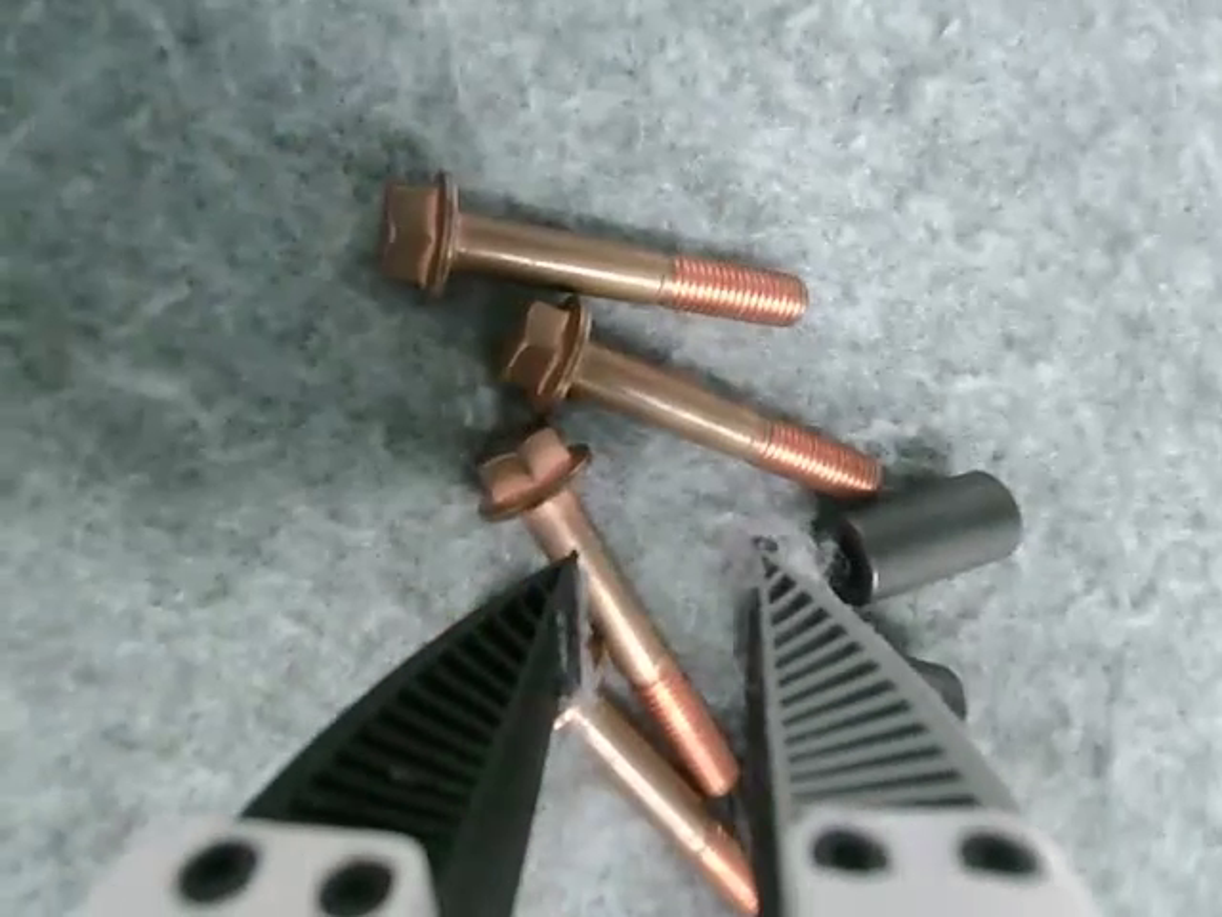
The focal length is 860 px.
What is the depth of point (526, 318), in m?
0.134
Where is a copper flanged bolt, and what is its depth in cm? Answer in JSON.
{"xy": [430, 239], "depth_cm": 12.7}
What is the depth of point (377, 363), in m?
0.136
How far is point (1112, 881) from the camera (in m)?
0.186
